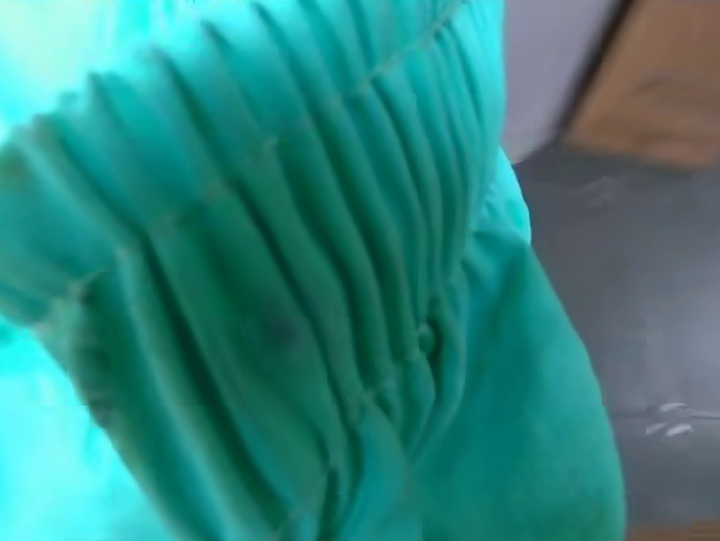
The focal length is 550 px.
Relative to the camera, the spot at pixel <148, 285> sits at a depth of 7.2cm.
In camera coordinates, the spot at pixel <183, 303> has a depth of 7.3cm.
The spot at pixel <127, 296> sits 7.1cm from the camera.
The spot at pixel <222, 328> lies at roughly 7.5cm from the camera.
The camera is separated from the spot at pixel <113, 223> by 7.0cm.
